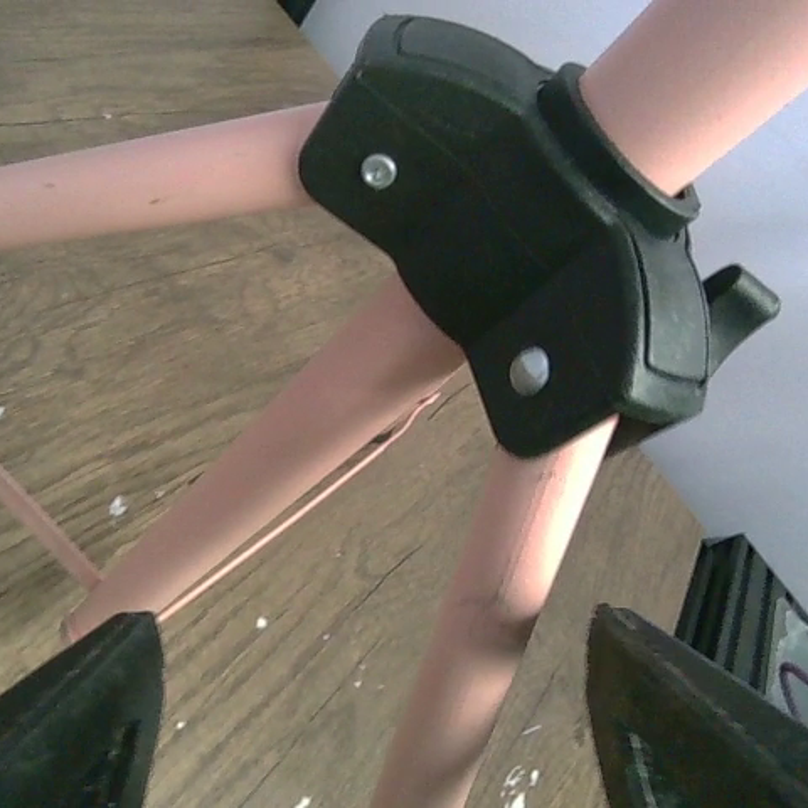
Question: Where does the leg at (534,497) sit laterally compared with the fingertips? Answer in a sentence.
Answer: Measured left/right from the fingertips, the leg at (534,497) sits 0.8 inches right.

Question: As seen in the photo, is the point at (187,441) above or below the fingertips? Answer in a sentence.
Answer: The point at (187,441) appears above the fingertips in the photo.

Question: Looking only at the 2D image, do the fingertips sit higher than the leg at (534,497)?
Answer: No.

